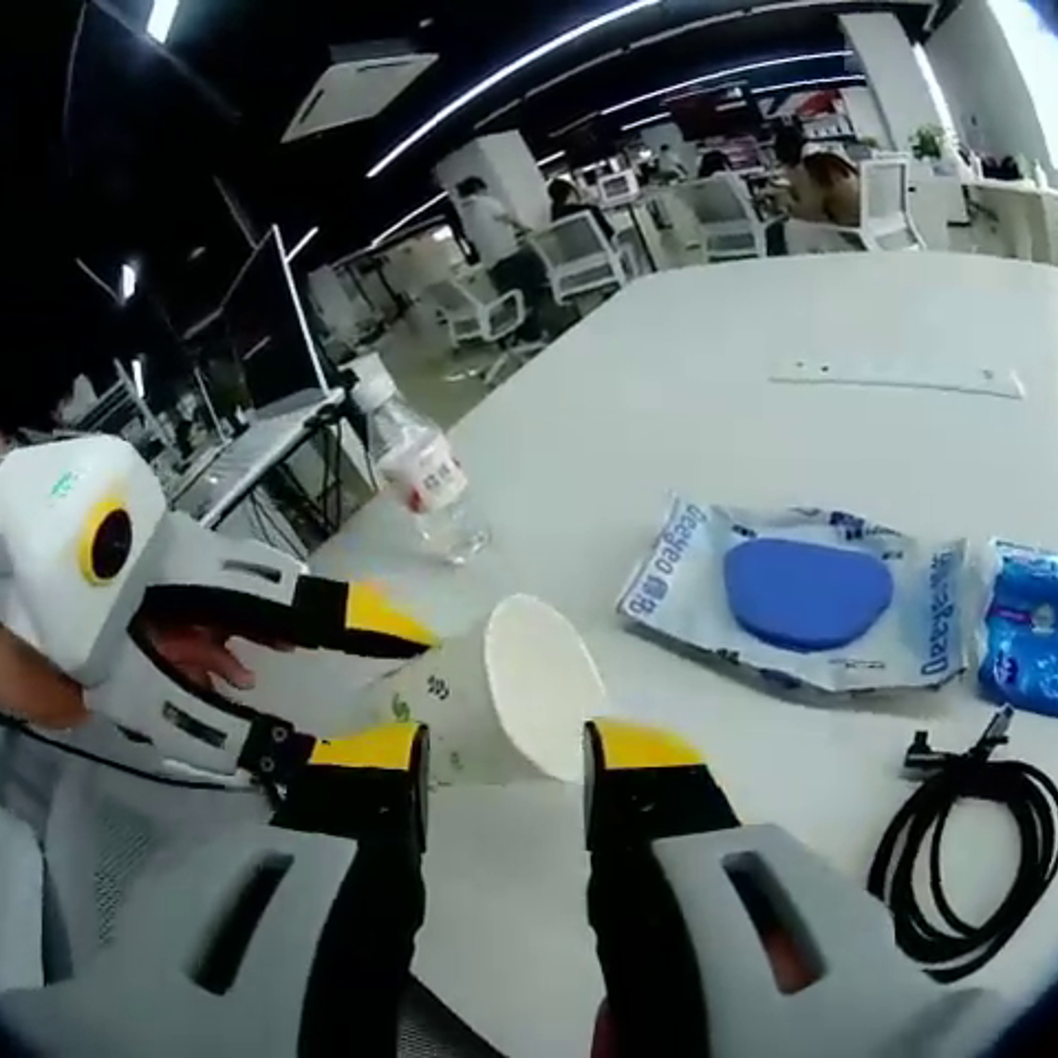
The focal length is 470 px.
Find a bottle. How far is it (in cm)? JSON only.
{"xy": [411, 450], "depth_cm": 34.5}
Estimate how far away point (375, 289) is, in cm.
491.8
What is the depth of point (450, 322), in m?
3.19
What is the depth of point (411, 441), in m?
0.34
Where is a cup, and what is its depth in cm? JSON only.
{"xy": [508, 693], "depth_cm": 12.8}
